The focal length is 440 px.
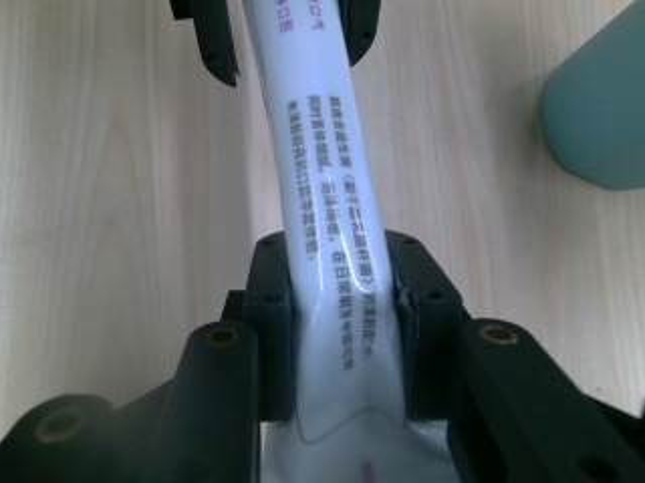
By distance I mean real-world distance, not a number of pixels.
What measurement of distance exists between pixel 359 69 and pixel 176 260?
0.12 meters

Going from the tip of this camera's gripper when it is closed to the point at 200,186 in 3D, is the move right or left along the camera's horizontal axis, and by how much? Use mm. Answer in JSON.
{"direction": "left", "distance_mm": 52}

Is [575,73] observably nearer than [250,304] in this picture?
No

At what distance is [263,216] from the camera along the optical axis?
0.18 metres

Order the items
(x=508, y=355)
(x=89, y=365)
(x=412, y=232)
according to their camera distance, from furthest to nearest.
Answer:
(x=412, y=232), (x=89, y=365), (x=508, y=355)

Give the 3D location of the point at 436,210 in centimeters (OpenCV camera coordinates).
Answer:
(5.1, -1.4, 19.9)

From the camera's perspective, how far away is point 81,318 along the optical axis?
6.29 inches

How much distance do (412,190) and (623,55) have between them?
92mm

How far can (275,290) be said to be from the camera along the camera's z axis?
3.11 inches

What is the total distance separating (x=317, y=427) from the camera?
7.9 cm

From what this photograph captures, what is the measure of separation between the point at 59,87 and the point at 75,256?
0.227 ft

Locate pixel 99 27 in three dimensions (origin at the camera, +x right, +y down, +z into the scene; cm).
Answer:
(-9.3, -9.0, 17.7)

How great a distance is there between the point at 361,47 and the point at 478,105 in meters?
0.10

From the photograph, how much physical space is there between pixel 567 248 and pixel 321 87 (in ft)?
0.57

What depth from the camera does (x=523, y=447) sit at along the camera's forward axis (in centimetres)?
5.2

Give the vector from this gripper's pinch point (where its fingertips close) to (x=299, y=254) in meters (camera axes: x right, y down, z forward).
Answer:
(-0.007, -0.004, -0.031)

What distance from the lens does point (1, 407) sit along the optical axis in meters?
0.15

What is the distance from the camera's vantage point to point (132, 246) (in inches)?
6.59

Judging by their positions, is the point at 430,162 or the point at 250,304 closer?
the point at 250,304

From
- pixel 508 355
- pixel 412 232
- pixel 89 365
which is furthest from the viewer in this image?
pixel 412 232

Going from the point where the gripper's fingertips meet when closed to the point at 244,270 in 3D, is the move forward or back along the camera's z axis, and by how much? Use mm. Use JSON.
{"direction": "forward", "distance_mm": 64}

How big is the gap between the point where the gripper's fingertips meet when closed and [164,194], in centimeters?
9.3

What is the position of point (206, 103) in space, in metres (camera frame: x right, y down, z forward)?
(-0.049, -0.058, 0.182)

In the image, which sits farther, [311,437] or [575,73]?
[575,73]

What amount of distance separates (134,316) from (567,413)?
0.15 m

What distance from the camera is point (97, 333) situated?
0.527ft

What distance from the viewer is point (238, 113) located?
185 millimetres
